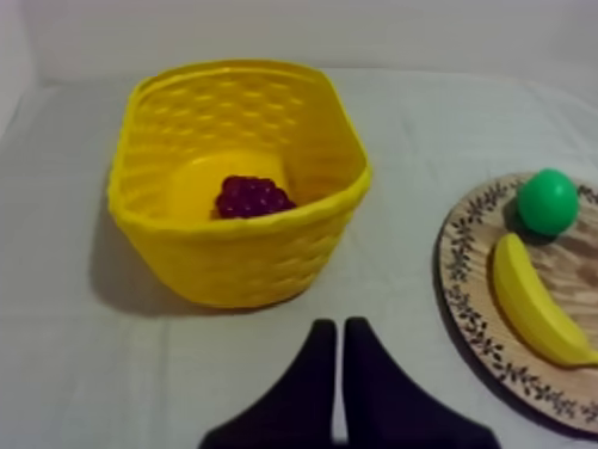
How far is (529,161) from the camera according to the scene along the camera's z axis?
1.744ft

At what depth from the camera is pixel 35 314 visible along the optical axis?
35.9 cm

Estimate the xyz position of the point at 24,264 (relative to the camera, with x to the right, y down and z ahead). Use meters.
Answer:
(-0.272, 0.039, 0.397)

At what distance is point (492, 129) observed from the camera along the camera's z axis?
57.8 centimetres

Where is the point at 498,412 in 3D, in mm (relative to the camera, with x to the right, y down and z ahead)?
(151, 145, 309)

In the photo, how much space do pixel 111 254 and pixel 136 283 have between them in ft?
0.150

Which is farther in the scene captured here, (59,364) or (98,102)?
(98,102)

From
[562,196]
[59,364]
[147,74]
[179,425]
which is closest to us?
[179,425]

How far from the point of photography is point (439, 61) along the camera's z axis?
68.3 cm

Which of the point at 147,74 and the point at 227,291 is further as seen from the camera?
the point at 147,74

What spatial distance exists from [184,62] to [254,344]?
1.568 ft

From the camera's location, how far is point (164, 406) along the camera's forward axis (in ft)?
1.021

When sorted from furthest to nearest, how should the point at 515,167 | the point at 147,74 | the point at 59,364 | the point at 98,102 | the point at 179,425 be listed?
the point at 147,74 → the point at 98,102 → the point at 515,167 → the point at 59,364 → the point at 179,425

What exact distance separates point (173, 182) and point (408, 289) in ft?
0.863

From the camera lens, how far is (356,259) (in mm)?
417

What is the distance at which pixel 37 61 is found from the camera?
0.618 metres

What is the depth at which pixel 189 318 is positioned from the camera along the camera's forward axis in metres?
0.367

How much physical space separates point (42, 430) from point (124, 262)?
0.173 metres

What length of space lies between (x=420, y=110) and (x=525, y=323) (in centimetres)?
35.3

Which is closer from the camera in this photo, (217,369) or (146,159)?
(217,369)

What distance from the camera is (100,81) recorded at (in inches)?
25.36

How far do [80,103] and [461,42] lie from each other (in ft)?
1.926

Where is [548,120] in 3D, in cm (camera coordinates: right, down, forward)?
(37.3, -15.9, 61.0)
